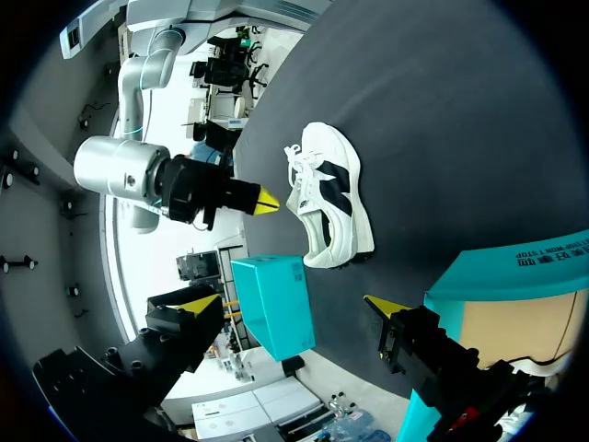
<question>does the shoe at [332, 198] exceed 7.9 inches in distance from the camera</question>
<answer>yes</answer>
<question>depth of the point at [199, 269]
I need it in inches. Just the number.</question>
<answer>98.8</answer>
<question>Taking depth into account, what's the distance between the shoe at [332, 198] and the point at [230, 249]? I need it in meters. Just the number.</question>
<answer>3.027</answer>
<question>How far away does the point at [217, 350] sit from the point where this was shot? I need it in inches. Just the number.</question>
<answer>106.4</answer>
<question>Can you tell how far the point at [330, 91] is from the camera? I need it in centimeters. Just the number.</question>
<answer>35.4</answer>
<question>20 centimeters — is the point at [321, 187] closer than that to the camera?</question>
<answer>no</answer>
